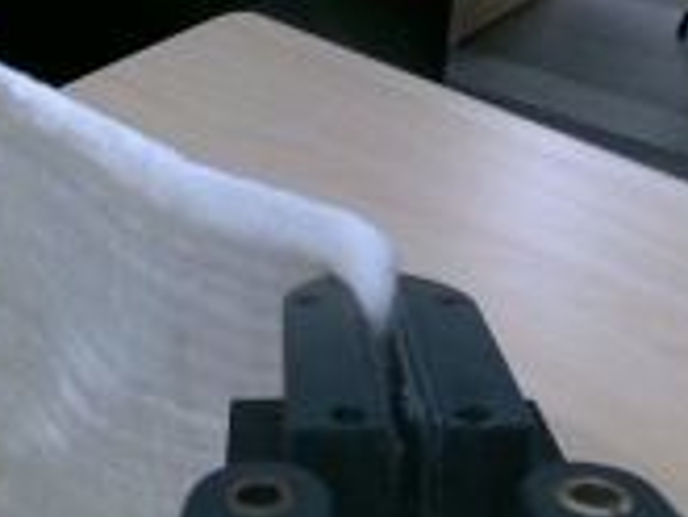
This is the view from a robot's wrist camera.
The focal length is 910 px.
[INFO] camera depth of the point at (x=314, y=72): 60.9 centimetres
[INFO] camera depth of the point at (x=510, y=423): 7.7 centimetres
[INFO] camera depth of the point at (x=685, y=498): 32.4 centimetres
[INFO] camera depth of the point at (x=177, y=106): 59.5 centimetres
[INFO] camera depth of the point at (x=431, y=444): 7.8 centimetres
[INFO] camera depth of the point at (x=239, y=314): 13.9 centimetres
